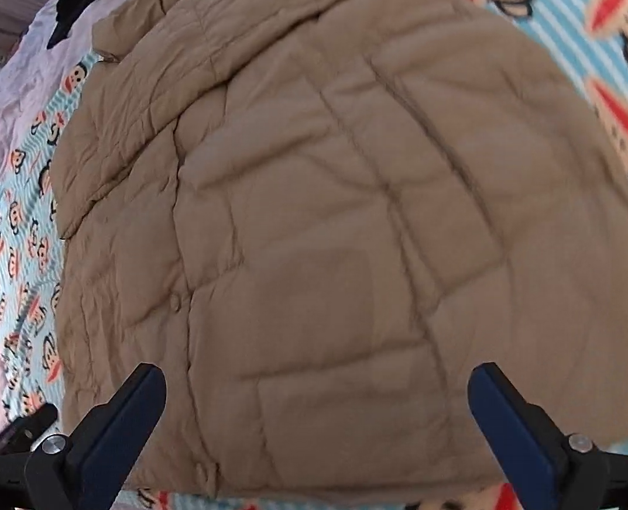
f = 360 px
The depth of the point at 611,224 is 13cm.
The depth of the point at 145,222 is 28cm.
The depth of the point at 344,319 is 18cm.
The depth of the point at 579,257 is 13cm.
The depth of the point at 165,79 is 29cm.
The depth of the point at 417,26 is 19cm.
